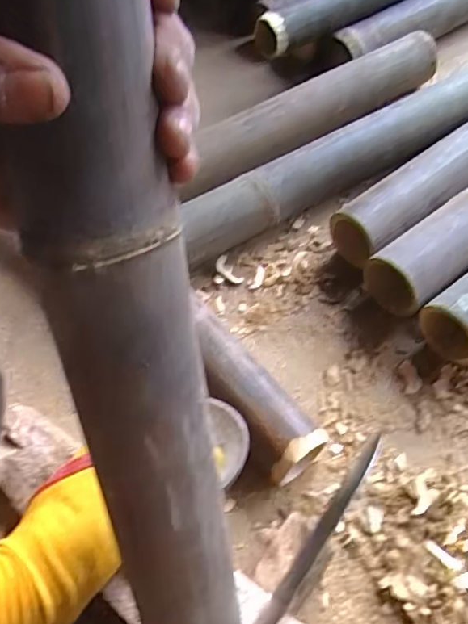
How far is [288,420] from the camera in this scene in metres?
0.45

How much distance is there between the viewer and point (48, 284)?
19.8 cm

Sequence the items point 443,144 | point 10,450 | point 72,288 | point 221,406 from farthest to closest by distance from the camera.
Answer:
point 443,144, point 10,450, point 221,406, point 72,288

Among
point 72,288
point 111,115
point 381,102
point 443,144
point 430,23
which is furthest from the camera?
point 430,23

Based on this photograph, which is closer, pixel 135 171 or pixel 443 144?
pixel 135 171

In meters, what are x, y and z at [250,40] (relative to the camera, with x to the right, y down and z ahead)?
(0.026, -0.421, 0.817)

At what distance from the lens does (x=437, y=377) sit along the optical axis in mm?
506

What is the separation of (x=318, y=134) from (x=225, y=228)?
169 millimetres

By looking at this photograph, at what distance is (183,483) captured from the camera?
24.8 cm

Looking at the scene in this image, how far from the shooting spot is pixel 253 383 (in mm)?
471

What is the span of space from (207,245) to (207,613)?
0.37 metres

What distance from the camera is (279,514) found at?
465 mm

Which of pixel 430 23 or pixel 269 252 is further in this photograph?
pixel 430 23

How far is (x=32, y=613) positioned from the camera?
335 mm

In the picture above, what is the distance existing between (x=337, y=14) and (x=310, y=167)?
0.742ft

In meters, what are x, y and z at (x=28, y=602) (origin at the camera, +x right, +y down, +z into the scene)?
(-0.120, 0.171, 0.333)

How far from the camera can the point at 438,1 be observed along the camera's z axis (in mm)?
718

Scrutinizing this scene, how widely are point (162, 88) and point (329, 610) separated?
40.2 cm

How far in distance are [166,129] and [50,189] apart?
0.04 meters

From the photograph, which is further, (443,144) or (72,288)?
(443,144)

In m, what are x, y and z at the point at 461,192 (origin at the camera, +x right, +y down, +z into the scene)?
(0.244, -0.128, 0.555)

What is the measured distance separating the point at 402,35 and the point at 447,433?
0.53 meters

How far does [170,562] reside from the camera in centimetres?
27.2
